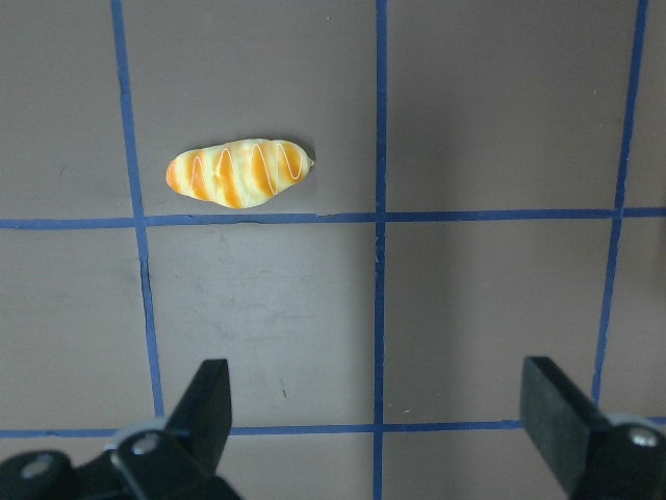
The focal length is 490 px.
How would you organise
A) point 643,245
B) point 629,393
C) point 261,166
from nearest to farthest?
1. point 261,166
2. point 643,245
3. point 629,393

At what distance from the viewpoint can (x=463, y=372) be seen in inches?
20.85

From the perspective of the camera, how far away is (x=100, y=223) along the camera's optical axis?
48.4 cm

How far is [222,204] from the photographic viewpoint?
0.459 metres

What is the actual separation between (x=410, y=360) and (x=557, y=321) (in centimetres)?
16.1

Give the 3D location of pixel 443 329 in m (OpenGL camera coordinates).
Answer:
(0.109, -0.086, -0.517)

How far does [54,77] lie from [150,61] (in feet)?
0.298

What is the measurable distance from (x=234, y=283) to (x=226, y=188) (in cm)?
10.9

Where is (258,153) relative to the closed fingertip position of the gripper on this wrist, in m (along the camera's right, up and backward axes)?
(-0.086, 0.123, -0.278)

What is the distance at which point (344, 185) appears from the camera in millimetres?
480

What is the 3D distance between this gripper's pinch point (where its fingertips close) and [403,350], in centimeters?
37.4

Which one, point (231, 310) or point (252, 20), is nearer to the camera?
point (252, 20)

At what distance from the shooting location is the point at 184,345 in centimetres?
51.7

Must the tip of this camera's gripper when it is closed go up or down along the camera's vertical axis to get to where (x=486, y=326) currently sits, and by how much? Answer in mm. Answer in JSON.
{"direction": "down", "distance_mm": 44}

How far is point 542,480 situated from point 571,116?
1.341 ft

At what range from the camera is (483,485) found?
1.852 feet

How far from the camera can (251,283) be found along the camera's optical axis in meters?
0.502

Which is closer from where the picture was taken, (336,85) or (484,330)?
(336,85)

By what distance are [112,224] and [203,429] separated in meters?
0.423

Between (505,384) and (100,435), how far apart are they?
1.482ft

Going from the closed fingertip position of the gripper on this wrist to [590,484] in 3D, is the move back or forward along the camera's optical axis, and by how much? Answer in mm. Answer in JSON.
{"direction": "back", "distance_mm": 79}

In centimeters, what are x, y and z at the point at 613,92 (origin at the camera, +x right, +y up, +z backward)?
(25.9, 14.9, -46.3)

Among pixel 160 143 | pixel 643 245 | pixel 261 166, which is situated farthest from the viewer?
pixel 643 245

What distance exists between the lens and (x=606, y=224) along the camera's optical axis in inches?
19.41

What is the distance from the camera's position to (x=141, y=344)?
1.691 ft

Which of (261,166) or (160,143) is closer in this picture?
(261,166)

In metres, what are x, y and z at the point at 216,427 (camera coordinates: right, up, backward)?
(-0.032, -0.047, -0.127)
